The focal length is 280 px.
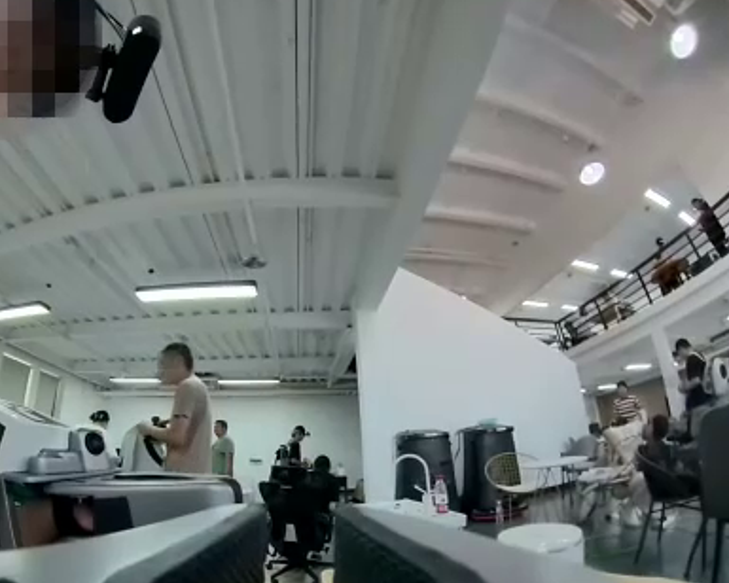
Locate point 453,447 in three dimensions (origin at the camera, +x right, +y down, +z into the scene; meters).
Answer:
(1.126, 1.760, 3.072)

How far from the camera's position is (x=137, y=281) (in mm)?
2465

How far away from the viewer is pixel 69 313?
8.409 ft

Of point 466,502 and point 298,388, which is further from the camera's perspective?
point 298,388

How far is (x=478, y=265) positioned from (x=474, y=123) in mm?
4068

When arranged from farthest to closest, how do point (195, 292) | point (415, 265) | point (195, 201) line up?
point (415, 265) > point (195, 292) > point (195, 201)

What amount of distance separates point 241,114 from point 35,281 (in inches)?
117.82

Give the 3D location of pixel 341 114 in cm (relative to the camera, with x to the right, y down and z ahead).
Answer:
(-9.3, -107.3, 169.0)

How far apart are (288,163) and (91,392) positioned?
16.159 ft

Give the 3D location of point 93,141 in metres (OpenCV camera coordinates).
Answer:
(-1.607, -1.103, 1.296)

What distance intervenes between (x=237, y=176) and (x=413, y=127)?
1.183 meters

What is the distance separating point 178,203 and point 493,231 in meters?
7.034

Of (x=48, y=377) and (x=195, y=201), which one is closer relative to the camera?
(x=195, y=201)

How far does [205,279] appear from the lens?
270.5 centimetres

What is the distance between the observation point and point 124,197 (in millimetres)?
1694

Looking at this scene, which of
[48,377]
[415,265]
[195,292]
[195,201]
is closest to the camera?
[195,201]

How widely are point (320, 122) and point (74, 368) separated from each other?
5.054m

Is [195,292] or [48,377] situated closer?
[195,292]

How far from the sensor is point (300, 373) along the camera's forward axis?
183.42 inches

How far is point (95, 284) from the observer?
7.602ft

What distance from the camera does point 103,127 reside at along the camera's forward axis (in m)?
1.265

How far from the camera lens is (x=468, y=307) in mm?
4425

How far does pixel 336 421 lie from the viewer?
4.842 meters
